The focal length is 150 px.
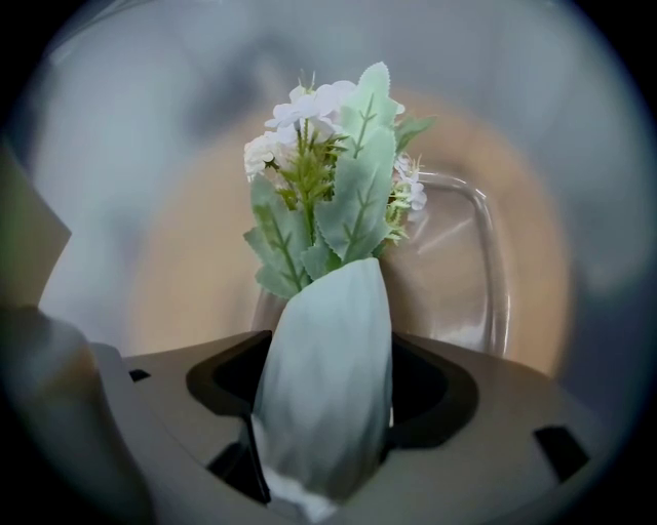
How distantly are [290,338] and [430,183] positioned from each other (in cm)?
18.4

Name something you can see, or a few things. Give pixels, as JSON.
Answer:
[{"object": "flowers", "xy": [331, 194]}]

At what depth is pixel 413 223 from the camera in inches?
5.19

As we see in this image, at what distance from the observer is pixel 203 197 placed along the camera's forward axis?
0.692ft

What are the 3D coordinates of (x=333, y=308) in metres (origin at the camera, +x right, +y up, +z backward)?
(0.001, -0.022, -0.066)

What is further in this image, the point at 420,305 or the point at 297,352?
the point at 420,305

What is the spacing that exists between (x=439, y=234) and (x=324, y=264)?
0.362 ft

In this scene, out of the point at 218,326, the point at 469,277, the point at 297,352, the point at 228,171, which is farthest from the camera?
the point at 228,171

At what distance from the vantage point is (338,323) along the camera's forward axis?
0.210ft

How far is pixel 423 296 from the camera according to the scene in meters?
0.11

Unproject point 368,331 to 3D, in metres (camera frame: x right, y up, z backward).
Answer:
(0.016, -0.032, -0.064)

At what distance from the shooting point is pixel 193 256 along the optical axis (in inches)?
6.57

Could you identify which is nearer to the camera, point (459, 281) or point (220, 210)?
point (459, 281)

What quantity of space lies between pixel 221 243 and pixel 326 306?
167 millimetres

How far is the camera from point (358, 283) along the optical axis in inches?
2.75

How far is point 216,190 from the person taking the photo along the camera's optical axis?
8.23 inches

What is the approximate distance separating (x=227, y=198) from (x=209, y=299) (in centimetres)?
14.4

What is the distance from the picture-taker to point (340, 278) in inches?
2.80
